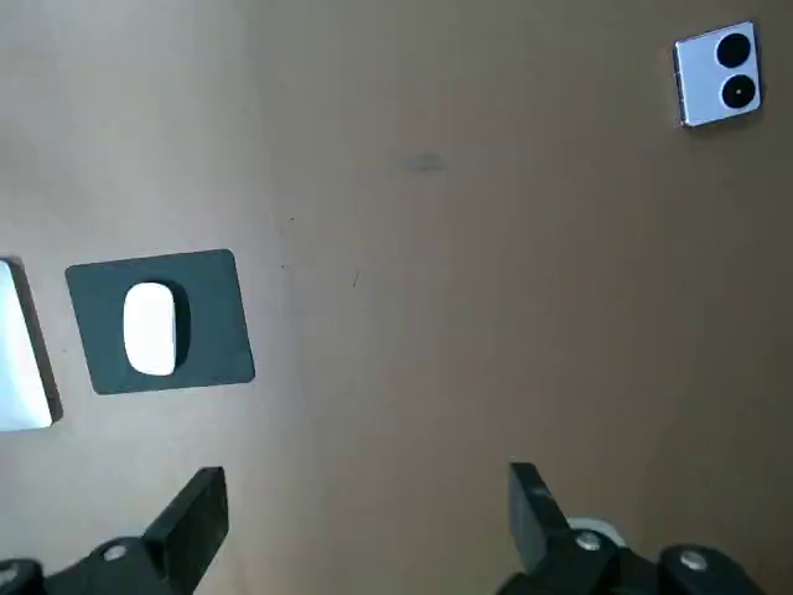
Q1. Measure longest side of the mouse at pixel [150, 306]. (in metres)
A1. 0.109 m

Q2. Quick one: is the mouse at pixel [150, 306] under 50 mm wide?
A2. no

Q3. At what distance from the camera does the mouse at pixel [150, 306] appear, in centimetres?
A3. 55.3 cm

